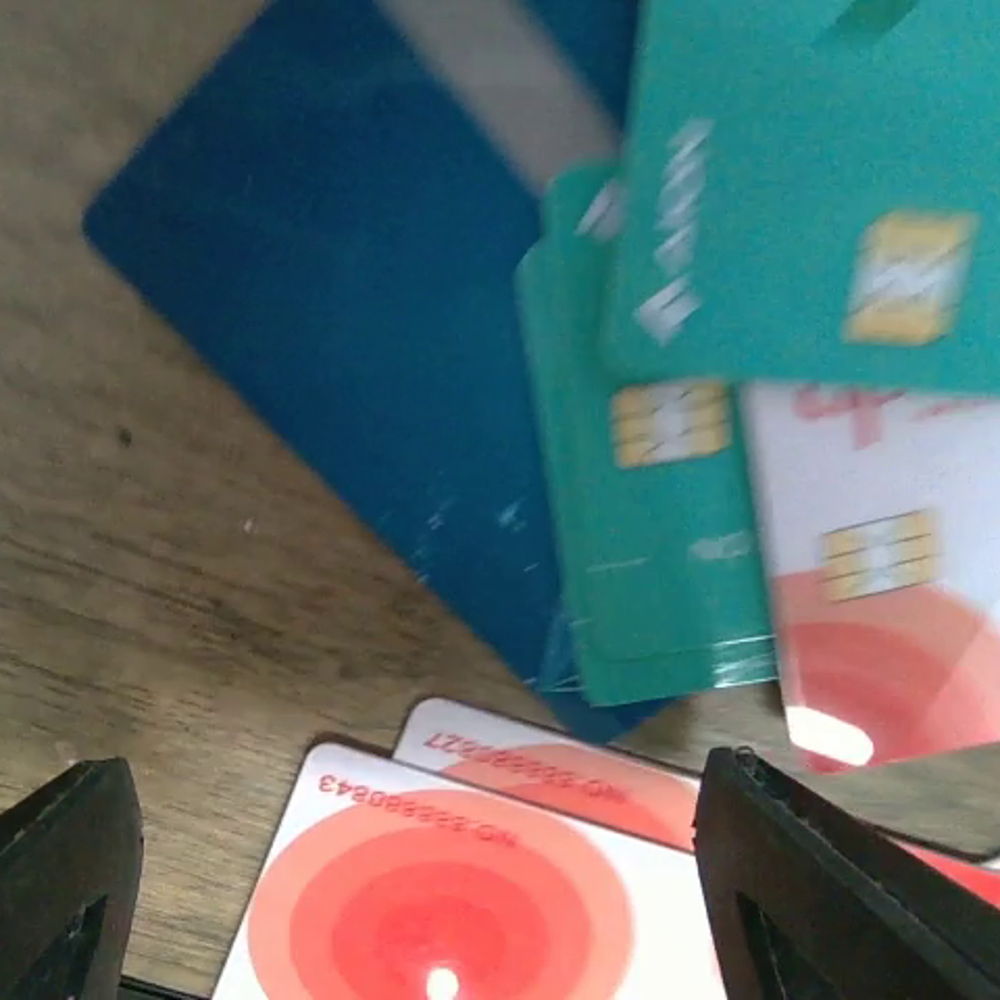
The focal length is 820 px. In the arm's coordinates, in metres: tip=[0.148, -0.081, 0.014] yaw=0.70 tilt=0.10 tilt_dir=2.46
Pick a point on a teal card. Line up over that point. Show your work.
Teal card: at (848, 165)
Going straight down, the gripper lands at: (420, 771)
Offset right in the image ≈ 0.039 m
Offset up in the image ≈ 0.068 m
Image right, in the arm's axes = (cos(yaw), sin(yaw)) = (cos(0.70), sin(0.70)) = (0.765, 0.644)
Image up, in the arm's axes = (-sin(yaw), cos(yaw)) = (-0.644, 0.765)
Move = offset right × image right + offset up × image up = 0.039 × (0.765, 0.644) + 0.068 × (-0.644, 0.765) = (-0.014, 0.077) m
Target = tip + move = (0.148, -0.081) + (-0.014, 0.077) = (0.134, -0.004) m
Length of the move = √((-0.014)² + 0.077²) = 0.078 m
Lined up already (within 0.02 m)? 0.078 ≥ 0.02, so no
